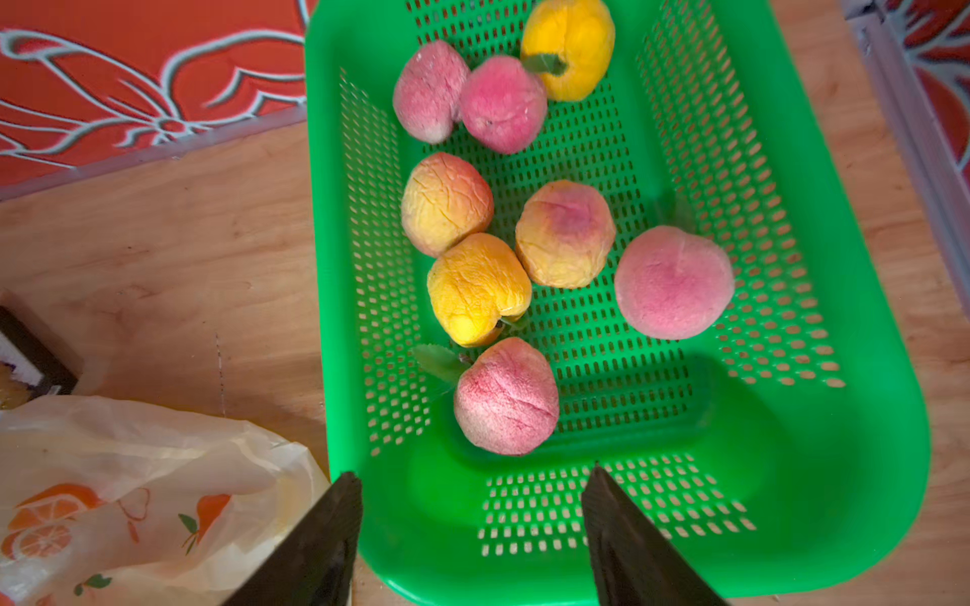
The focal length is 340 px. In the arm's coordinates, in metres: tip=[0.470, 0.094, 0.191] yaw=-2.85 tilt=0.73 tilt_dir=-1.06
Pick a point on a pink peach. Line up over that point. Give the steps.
Pink peach: pixel (507, 395)
Where the gripper would land: (510, 437)
Offset right in the image ≈ -0.001 m
Offset up in the image ≈ 0.021 m
Image right, in the arm's axes = (cos(yaw), sin(yaw)) = (cos(-2.85), sin(-2.85)) = (-0.958, -0.287)
Image up, in the arm's axes = (-sin(yaw), cos(yaw)) = (0.287, -0.958)
Move = offset right × image right + offset up × image up = -0.001 × (-0.958, -0.287) + 0.021 × (0.287, -0.958) = (0.007, -0.020) m
New position = tip + move = (0.470, 0.094) + (0.007, -0.020) = (0.477, 0.074) m
Distance to move = √(0.007² + (-0.020)²) = 0.021 m
Lined up already (within 0.02 m)? 0.021 ≥ 0.02, so no
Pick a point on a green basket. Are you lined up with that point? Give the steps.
Green basket: pixel (866, 419)
Where the gripper would land: (510, 437)
Offset right in the image ≈ 0.158 m
Offset up in the image ≈ 0.014 m
Image right, in the arm's axes = (cos(yaw), sin(yaw)) = (cos(-2.85), sin(-2.85)) = (-0.958, -0.287)
Image up, in the arm's axes = (-sin(yaw), cos(yaw)) = (0.287, -0.958)
Move = offset right × image right + offset up × image up = 0.158 × (-0.958, -0.287) + 0.014 × (0.287, -0.958) = (-0.147, -0.059) m
New position = tip + move = (0.470, 0.094) + (-0.147, -0.059) = (0.323, 0.035) m
Distance to move = √((-0.147)² + (-0.059)²) = 0.158 m
Lined up (within 0.02 m)? 0.158 ≥ 0.02, so no
